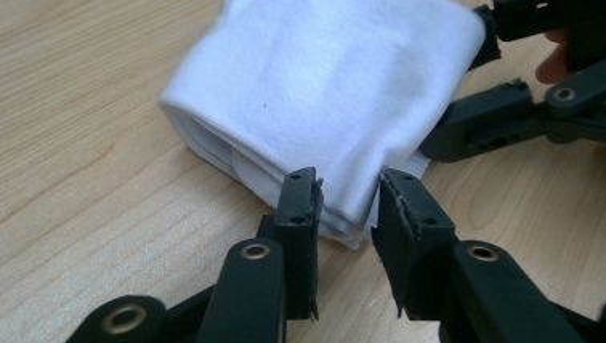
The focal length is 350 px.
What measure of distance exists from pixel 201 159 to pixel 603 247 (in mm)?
178

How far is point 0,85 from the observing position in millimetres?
147

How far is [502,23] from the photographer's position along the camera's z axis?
0.451 ft

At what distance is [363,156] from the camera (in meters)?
0.096

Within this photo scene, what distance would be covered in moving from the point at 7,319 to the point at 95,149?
0.205 feet

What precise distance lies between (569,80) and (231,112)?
0.104m

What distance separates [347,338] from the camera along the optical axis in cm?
11.4

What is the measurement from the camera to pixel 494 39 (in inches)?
5.38

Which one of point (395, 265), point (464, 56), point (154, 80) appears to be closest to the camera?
point (395, 265)

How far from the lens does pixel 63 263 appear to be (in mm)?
114

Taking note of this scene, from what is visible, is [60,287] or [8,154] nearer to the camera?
[60,287]

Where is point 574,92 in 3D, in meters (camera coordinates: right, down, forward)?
(0.082, -0.024, 0.101)

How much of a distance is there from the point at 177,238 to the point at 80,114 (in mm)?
69

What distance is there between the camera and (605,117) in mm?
99

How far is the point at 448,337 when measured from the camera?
0.216ft

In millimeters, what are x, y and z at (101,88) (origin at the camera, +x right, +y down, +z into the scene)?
(-87, -36, 154)

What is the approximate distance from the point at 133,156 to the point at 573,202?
0.643 feet

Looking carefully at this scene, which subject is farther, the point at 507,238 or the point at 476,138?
the point at 507,238

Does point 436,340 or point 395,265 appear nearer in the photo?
point 395,265

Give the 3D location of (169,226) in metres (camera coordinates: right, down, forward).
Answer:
(-0.048, 0.020, 0.126)

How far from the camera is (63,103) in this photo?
14.7 centimetres

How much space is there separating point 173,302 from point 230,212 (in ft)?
0.118

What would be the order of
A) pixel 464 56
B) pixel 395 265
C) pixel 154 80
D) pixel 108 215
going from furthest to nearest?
pixel 154 80 → pixel 108 215 → pixel 464 56 → pixel 395 265
